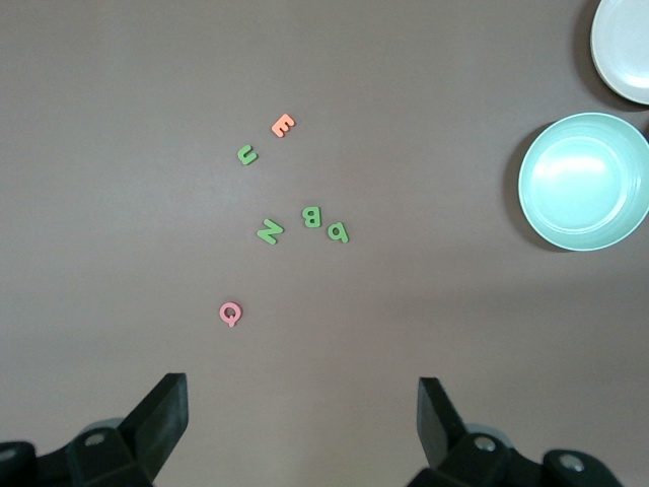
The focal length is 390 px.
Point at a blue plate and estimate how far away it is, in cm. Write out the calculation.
Location: (584, 169)
Endpoints: (584, 114), (584, 250)
Apparent size = 250 - 114 = 136 px
Actual size ≈ 19.6 cm
Distance = focal length · actual size / apparent size = 390 · 19.6 / 136 = 56.2 cm
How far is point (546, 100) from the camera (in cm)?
57.9
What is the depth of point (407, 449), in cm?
63.6
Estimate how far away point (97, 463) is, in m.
0.095
